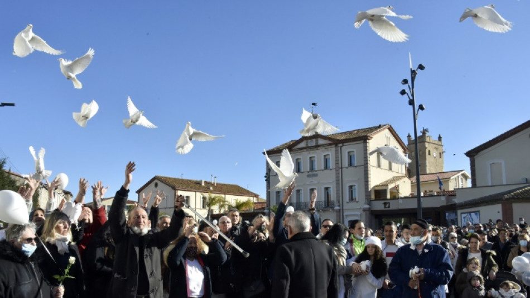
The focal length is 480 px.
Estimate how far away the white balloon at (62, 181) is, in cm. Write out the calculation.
Edges: (62, 172), (62, 190)
True size ≈ 26.6 cm
Size in pixels = 190 − 172 = 18 px
Depth = focal length × true size / size in pixels = 480 × 26.6 / 18 = 709.3 cm
